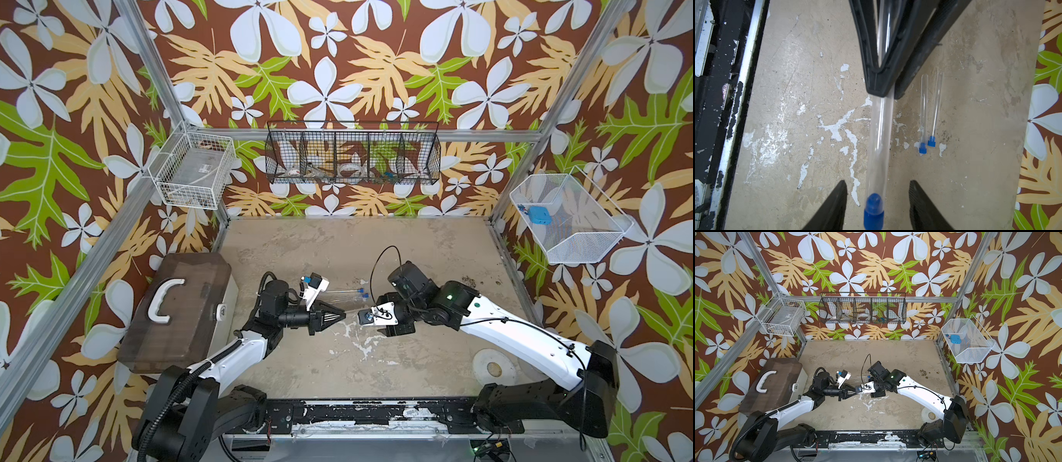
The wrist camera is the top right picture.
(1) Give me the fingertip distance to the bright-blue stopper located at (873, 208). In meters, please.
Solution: Estimated at 0.012 meters.
